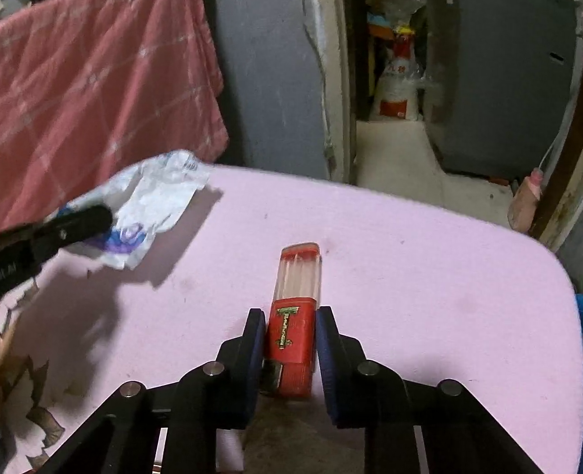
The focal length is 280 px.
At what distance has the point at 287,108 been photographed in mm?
596

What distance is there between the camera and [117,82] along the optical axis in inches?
11.00

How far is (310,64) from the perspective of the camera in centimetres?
50.2

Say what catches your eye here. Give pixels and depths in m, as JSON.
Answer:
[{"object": "red box", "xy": [294, 331], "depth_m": 0.115}, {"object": "pink table", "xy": [424, 268], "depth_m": 0.144}]

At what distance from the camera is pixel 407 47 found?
1069 mm

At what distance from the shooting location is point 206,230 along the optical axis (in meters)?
0.18

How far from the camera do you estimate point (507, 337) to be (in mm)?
106

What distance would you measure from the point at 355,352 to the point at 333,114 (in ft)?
1.96

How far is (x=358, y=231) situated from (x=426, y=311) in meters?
0.07

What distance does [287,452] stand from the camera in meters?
0.09

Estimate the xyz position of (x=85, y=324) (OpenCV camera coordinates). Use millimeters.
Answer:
(-136, 57, 139)

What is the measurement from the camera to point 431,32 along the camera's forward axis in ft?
2.76

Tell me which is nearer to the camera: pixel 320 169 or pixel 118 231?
pixel 118 231

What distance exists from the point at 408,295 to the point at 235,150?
2.261 ft

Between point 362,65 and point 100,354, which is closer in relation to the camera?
point 100,354

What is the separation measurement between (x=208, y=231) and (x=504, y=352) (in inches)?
7.71

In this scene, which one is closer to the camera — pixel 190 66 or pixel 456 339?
pixel 456 339

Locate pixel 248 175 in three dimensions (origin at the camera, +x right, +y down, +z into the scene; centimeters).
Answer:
(-3.5, -5.1, 22.3)
